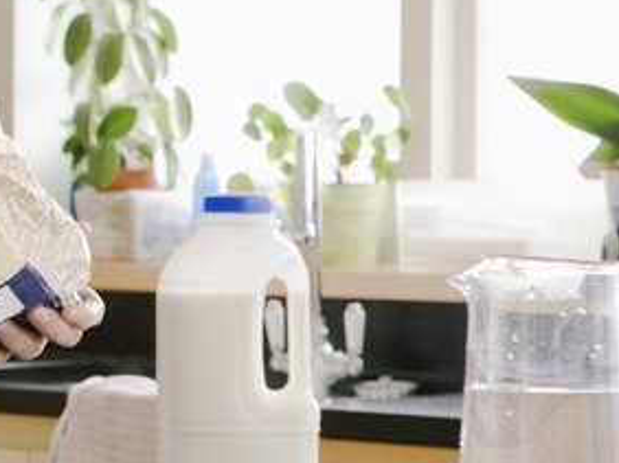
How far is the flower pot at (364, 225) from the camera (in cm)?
360.7
